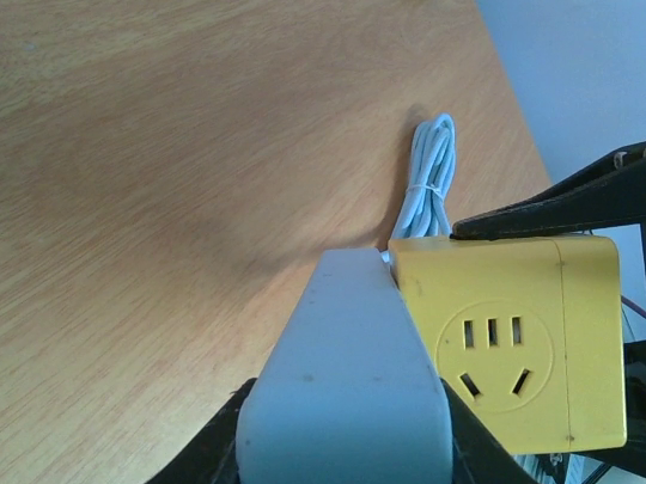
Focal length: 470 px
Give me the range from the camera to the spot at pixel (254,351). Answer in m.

0.244 meters.

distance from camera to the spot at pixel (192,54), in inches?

10.0 inches.

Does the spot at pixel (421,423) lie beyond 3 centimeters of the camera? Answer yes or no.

Yes.

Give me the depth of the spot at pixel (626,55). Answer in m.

0.558 meters.

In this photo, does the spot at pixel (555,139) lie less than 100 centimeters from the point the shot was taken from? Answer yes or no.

Yes.

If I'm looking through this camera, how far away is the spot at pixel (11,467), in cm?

16.6 centimeters.

